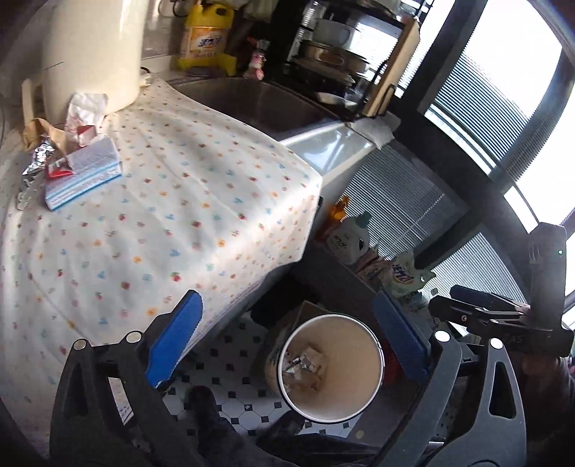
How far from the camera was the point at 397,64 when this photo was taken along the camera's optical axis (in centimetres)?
35.7

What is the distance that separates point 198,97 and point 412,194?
77.4 centimetres

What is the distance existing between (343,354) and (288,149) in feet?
1.642

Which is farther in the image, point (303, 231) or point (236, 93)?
point (236, 93)

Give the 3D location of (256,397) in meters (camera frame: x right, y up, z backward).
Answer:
(-0.144, -0.773, -0.801)

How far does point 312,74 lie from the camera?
491 mm

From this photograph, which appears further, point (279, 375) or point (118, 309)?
point (279, 375)

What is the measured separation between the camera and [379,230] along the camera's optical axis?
2.903 ft

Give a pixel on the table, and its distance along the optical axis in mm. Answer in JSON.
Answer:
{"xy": [180, 216], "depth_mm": 196}

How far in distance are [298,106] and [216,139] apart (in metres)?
0.347

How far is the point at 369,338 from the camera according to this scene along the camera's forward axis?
427 mm

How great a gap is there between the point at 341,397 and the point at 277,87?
2.697ft

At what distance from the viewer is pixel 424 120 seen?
547 mm

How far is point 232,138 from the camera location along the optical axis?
286 millimetres

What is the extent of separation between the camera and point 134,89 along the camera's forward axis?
269mm

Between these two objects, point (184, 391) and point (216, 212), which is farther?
point (184, 391)

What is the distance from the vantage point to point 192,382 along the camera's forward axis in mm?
752

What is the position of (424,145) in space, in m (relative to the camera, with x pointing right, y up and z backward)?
(0.458, 0.283, -0.594)
